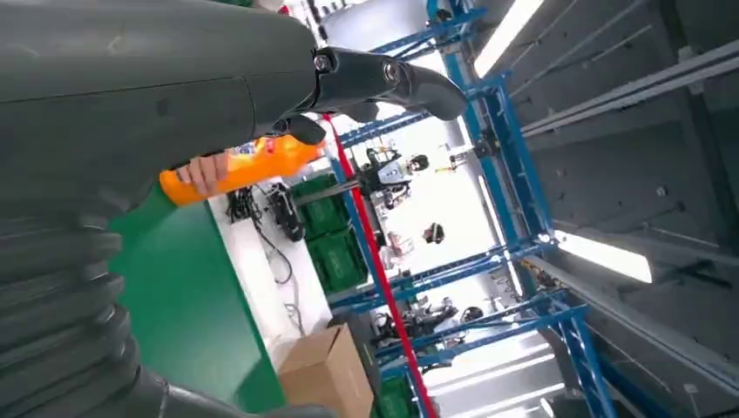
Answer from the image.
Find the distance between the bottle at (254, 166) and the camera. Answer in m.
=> 0.652m.
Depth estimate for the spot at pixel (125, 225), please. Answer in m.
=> It's roughly 0.502m from the lens.
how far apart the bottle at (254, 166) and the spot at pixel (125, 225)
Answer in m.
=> Just about 0.219m.
